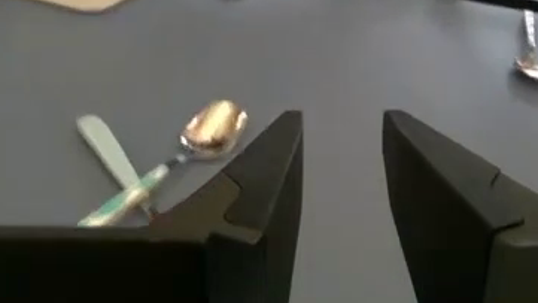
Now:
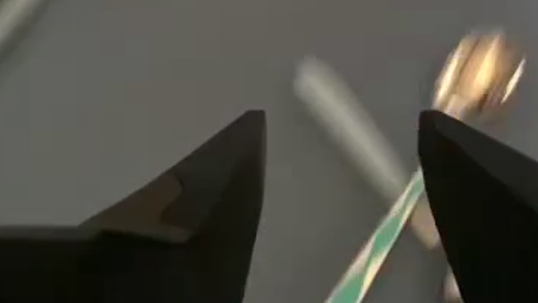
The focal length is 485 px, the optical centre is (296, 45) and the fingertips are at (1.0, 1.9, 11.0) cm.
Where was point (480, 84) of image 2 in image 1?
[209, 129]
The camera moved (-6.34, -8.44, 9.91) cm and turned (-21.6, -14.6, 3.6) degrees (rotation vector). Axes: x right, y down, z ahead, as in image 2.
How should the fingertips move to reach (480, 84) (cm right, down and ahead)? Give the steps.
In image 1: (209, 129)
Lens distortion: small
Without the rotation = (209, 129) rotated by (21.6, 14.6, -3.6) degrees = (334, -56)
Parallax in x = 334 - 480 = -146 px
Pixels from centre = 334 - 296 = 38 px
Depth = (focal length * move right - pixels from centre * move ahead) / parallax = (485 * (-6.34) - 38 * 9.91) / (-146) = (-3074.9 - 376.58) / (-146) = -3451.48 / (-146) = 23.6 cm
Right of the camera = (x - centre x) * depth / focal length = (480 - 296) * 23.6 / 485 = 9.0 cm
Down from the camera = (y - centre y) * depth / focal length = (84 - 45) * 23.6 / 485 = 1.9 cm
Offset = (right, down, depth) - fingertips = (9.0, 1.9, 23.6) - (1.0, 1.9, 11.0) = (8.0, 0.0, 12.6) cm
Between the fingers? no
